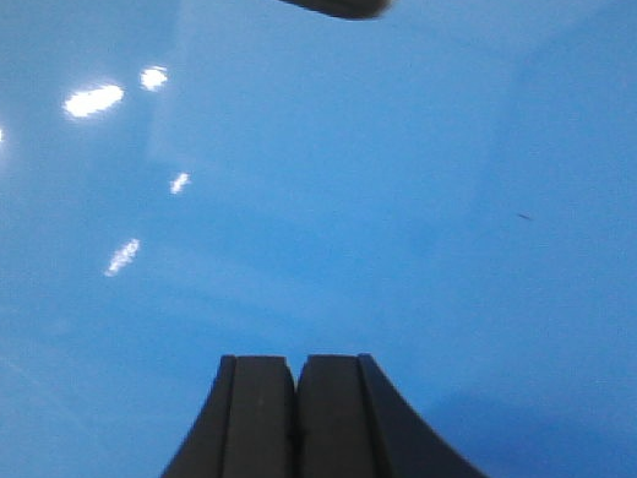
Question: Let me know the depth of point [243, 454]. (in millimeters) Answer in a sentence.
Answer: Relative to the camera, point [243, 454] sits at a depth of 83 mm.

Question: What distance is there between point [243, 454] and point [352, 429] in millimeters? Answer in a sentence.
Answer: The distance of point [243, 454] from point [352, 429] is about 17 mm.

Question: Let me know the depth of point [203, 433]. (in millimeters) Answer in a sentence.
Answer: The z-distance from the camera to point [203, 433] is 89 mm.

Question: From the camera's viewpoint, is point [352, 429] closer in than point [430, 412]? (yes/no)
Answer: yes

